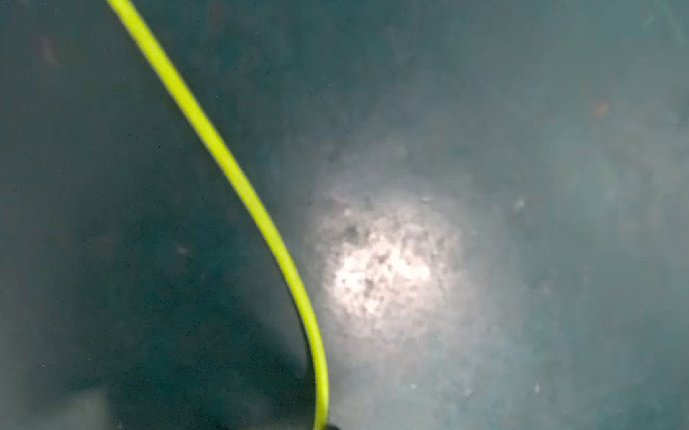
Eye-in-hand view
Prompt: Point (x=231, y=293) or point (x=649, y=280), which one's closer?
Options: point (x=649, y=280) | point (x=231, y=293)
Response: point (x=231, y=293)

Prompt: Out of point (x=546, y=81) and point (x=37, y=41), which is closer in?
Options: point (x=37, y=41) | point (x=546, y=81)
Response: point (x=37, y=41)

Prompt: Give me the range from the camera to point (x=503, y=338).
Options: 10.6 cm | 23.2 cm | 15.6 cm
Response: 10.6 cm

